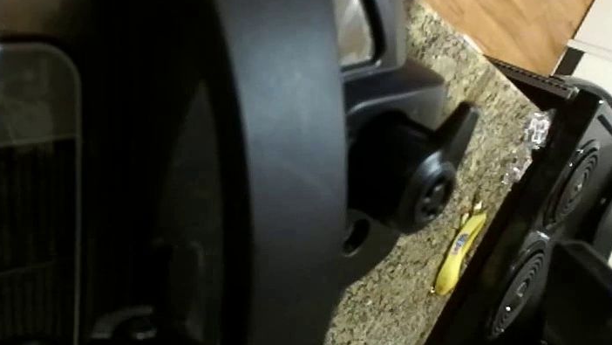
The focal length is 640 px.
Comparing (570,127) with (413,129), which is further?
(570,127)

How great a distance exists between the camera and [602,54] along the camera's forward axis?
10.742 ft

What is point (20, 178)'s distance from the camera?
0.422 ft

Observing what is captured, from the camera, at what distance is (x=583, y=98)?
1.11 metres

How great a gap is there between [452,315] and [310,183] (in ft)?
3.64

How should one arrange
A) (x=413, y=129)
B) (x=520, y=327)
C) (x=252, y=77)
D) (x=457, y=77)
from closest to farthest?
(x=252, y=77) < (x=413, y=129) < (x=457, y=77) < (x=520, y=327)

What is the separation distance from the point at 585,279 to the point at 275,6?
9.2 centimetres

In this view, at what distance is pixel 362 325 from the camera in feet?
3.03

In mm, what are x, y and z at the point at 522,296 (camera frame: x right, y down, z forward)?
(424, 245, 1283)

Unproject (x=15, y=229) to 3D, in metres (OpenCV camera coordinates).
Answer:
(-0.062, 0.012, 0.133)

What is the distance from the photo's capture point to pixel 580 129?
1105mm

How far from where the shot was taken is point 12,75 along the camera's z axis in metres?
0.12

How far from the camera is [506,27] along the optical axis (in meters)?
2.67

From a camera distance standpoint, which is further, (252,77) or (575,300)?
(575,300)

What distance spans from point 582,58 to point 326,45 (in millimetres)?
3520

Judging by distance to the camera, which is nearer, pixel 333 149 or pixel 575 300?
pixel 333 149

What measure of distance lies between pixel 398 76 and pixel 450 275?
0.92m

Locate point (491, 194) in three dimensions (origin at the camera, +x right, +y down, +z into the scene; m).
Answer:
(0.302, 0.037, 1.074)

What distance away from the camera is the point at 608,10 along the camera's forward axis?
3317 millimetres

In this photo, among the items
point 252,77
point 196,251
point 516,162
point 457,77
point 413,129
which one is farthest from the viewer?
point 516,162

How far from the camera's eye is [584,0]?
3.15 metres

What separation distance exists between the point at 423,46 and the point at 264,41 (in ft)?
2.08
